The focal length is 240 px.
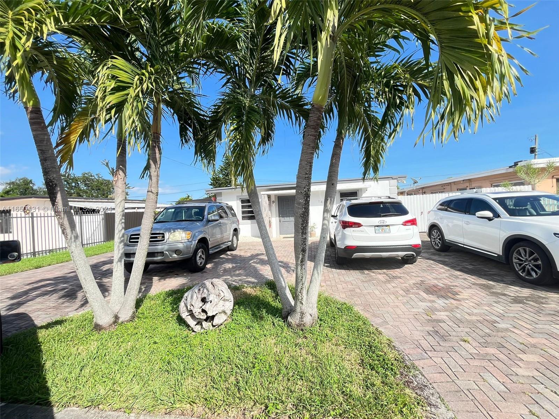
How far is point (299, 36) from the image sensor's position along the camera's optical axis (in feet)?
6.88

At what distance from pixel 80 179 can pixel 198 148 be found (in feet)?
206

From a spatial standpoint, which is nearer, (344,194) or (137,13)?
(137,13)

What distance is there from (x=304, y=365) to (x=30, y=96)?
4143 mm

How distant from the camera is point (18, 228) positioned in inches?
370

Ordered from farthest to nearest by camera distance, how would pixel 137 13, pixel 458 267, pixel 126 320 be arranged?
pixel 458 267
pixel 126 320
pixel 137 13

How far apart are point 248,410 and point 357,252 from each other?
174 inches

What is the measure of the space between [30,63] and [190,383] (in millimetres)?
4126

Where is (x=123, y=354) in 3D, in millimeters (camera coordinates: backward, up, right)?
(-2727, -1688, -1810)

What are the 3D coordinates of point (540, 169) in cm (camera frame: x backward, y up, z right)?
(-1393, 239, 1546)

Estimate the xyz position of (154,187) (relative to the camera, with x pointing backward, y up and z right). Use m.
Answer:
(-3.54, 0.33, -1.89)

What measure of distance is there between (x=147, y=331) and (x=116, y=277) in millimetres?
925

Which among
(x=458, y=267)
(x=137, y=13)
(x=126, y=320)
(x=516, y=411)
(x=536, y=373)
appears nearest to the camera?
(x=516, y=411)

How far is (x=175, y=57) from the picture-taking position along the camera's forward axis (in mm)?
3191

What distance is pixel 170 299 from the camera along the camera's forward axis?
4320 mm

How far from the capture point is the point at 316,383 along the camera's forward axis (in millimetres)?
2188

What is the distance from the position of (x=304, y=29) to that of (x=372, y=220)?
430 cm

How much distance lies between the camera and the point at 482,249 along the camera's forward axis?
18.7 feet

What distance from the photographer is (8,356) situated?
2.80m

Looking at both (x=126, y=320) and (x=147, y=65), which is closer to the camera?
(x=147, y=65)

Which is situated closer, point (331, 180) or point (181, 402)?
point (181, 402)

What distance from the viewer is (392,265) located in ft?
20.7

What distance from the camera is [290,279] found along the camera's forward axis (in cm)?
549
